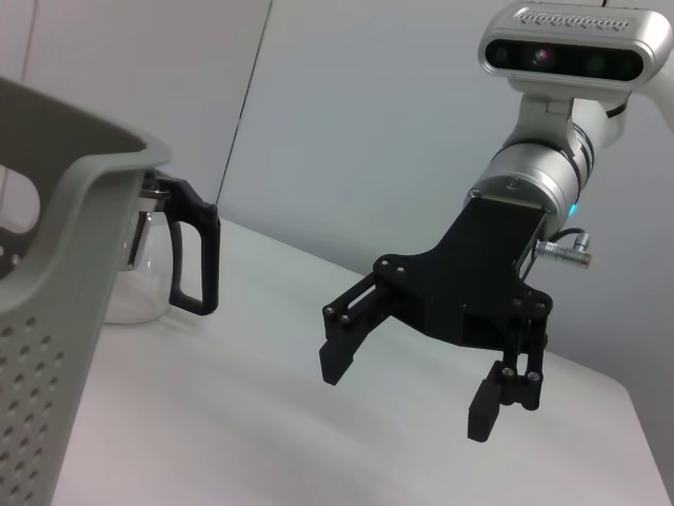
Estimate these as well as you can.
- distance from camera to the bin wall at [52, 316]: 21 cm
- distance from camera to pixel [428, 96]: 82 cm
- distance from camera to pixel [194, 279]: 61 cm
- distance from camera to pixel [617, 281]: 82 cm
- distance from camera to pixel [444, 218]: 85 cm
